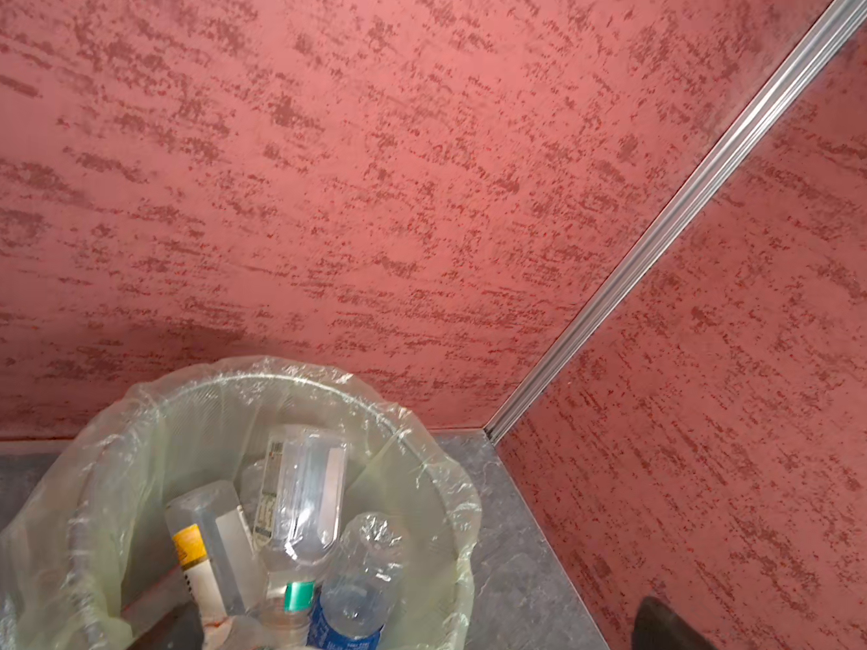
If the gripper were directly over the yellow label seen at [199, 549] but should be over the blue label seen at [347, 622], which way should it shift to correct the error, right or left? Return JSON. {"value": "right"}
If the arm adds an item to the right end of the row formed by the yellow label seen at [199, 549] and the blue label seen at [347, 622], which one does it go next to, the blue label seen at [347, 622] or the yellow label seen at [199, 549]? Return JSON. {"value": "the blue label"}
